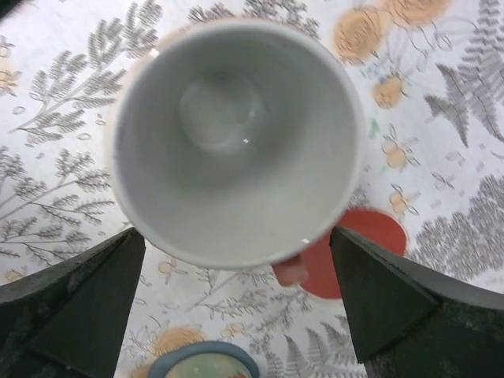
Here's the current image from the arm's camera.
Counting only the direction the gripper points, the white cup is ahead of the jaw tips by 0.070 meters.
